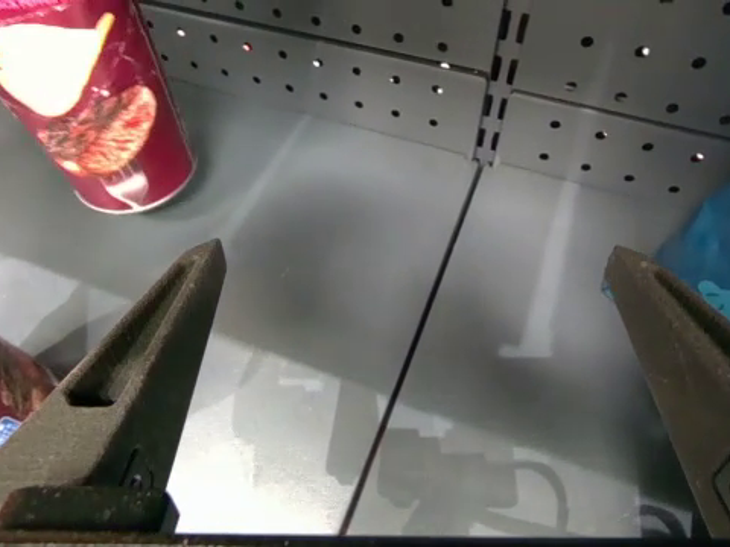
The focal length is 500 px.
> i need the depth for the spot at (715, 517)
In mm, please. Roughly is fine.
80 millimetres
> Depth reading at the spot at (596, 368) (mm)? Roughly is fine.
252 millimetres
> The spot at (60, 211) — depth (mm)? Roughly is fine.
336 millimetres
